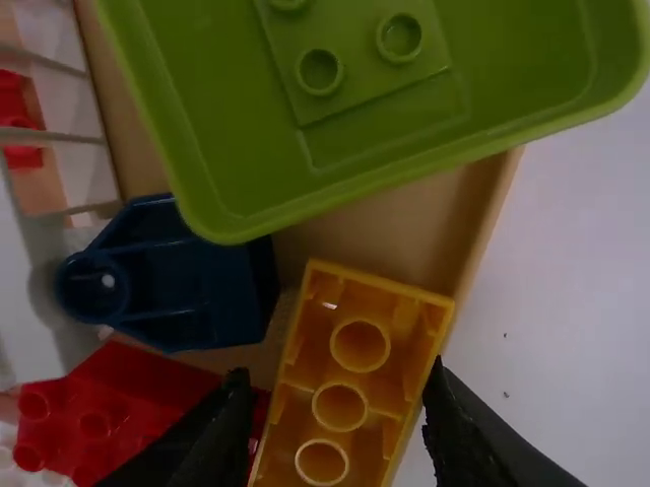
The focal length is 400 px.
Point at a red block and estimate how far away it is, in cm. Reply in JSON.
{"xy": [113, 417], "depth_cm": 9.9}
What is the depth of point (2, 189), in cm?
6.9
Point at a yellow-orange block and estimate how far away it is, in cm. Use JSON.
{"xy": [339, 407], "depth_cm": 9.2}
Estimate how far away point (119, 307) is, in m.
0.08
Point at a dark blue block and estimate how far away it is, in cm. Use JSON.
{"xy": [193, 279], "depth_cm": 8.1}
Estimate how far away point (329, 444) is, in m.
0.09
